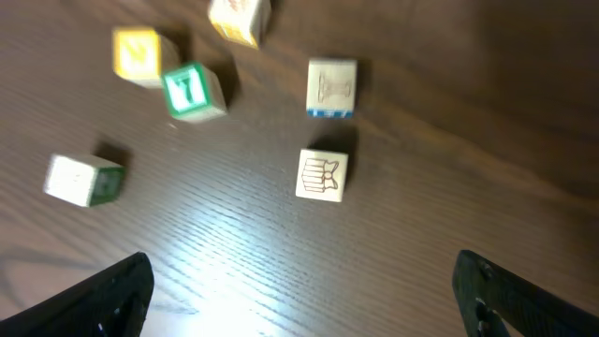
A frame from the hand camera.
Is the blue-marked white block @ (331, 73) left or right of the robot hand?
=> Right.
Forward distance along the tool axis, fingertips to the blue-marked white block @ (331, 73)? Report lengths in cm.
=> About 12.4 centimeters.
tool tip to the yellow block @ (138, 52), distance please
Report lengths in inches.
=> About 7.3 inches.
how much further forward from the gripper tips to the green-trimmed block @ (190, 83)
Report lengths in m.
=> About 0.131 meters.
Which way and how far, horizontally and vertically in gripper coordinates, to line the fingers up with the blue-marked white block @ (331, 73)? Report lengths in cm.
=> Right 2.1 centimeters and up 4.6 centimeters.
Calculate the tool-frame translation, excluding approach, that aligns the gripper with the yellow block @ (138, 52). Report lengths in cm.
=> Left 10.6 centimeters and up 5.7 centimeters.
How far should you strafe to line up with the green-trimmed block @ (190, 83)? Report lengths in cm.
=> Left 7.0 centimeters.
